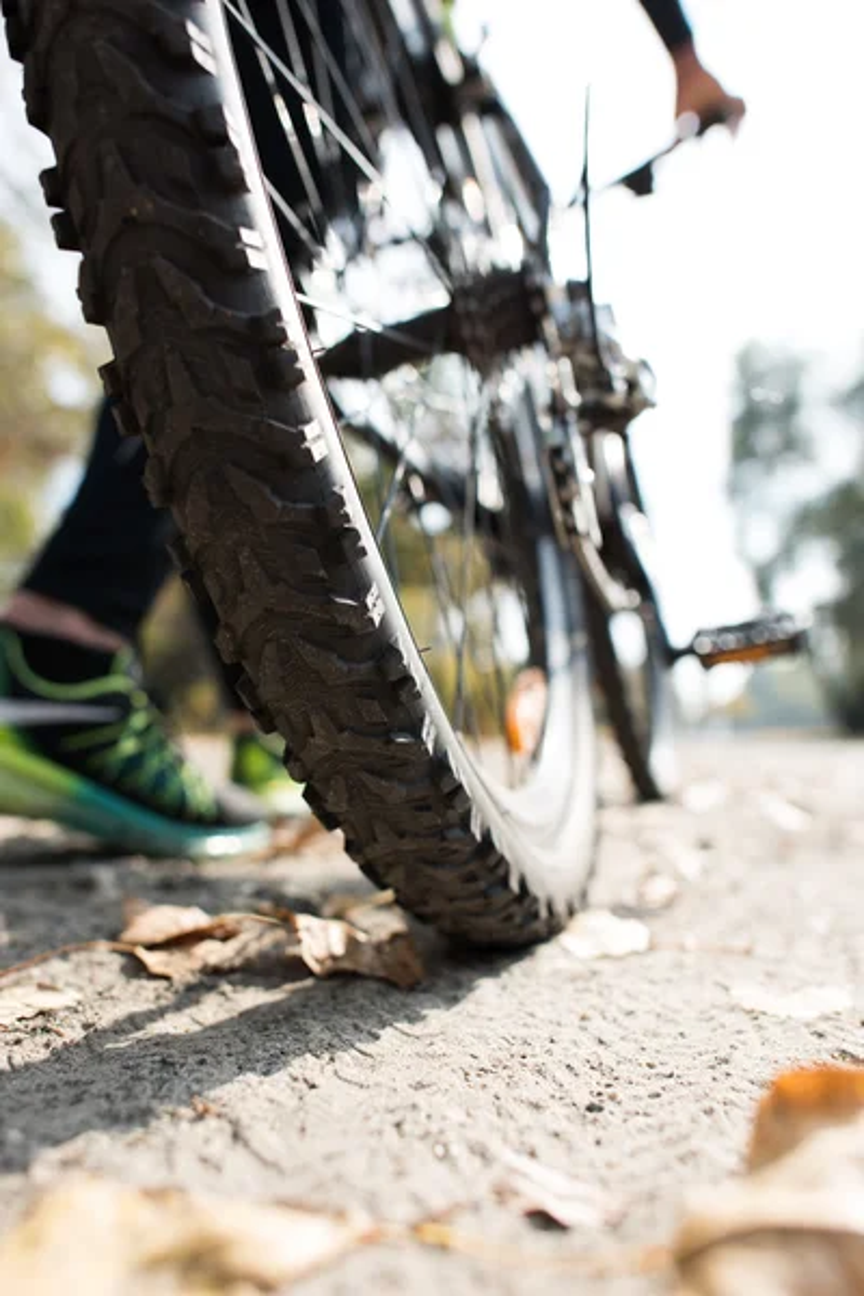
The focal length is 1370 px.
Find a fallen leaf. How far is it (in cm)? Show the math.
Pixel: (275, 942)
Endpoints: (122, 938), (415, 947)
Size in the image = √((415 - 122)² + (947 - 938)²) = 293 px
Physical size ≈ 16.4 cm
Depth = focal length · physical size / size in the image = 1370 · 16.4 / 293 = 76.7 cm
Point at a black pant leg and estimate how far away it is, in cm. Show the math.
Pixel: (106, 538)
Endpoints: (100, 623), (109, 405)
Size in the image = √((109 - 100)² + (623 - 405)²) = 218 px
Physical size ≈ 16.7 cm
Depth = focal length · physical size / size in the image = 1370 · 16.7 / 218 = 104.9 cm
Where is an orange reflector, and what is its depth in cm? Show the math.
Pixel: (525, 711)
Endpoints: (521, 754), (532, 668)
Size in the image = √((532 - 521)² + (754 - 668)²) = 87 px
Physical size ≈ 6.5 cm
Depth = focal length · physical size / size in the image = 1370 · 6.5 / 87 = 102.4 cm
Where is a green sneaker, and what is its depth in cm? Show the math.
Pixel: (266, 776)
Endpoints: (234, 739), (299, 815)
Size in the image = √((299 - 234)² + (815 - 739)²) = 100 px
Physical size ≈ 10.1 cm
Depth = focal length · physical size / size in the image = 1370 · 10.1 / 100 = 138.4 cm
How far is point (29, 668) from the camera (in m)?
1.034
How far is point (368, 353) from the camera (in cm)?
89.2
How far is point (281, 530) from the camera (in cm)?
62.0
